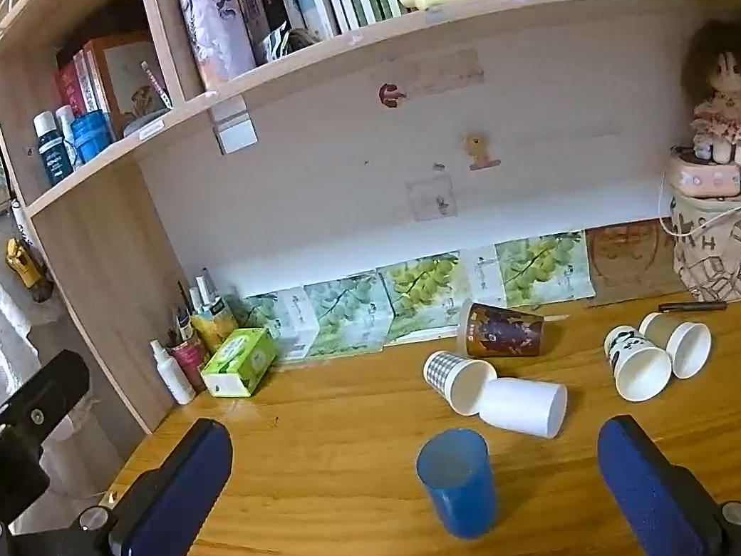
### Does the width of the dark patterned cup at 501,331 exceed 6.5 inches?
No

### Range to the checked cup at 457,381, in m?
~0.503 metres

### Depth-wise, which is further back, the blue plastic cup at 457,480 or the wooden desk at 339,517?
The wooden desk

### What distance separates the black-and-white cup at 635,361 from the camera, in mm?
~443 millimetres

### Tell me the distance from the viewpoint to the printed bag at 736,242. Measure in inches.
~19.7 inches

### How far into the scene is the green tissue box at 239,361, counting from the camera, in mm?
~678 millimetres

